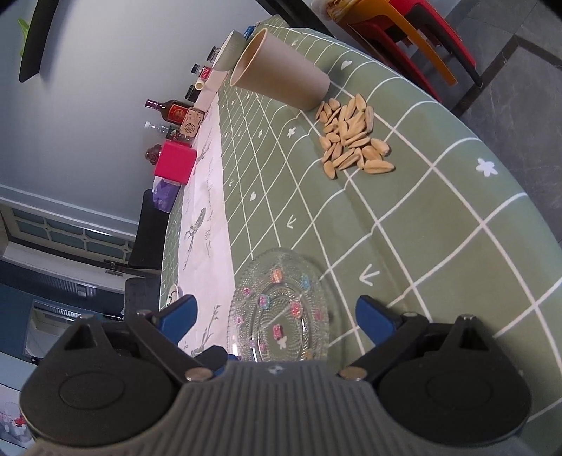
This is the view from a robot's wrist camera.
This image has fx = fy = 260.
| distance to point (233, 260) minus distance to point (426, 175) | 20.8 cm. |
| closest between point (225, 21) and point (349, 51) | Point (349, 51). |
| point (349, 51) to point (426, 175) dist | 19.8 cm. |
| line length point (159, 345) to point (177, 235) | 71.1 cm. |
| estimated depth of point (177, 235) | 73.1 cm. |
| point-to-point distance point (233, 260)–point (225, 21) | 91.7 cm. |
| shallower of point (159, 345) and point (164, 112) | Point (159, 345). |
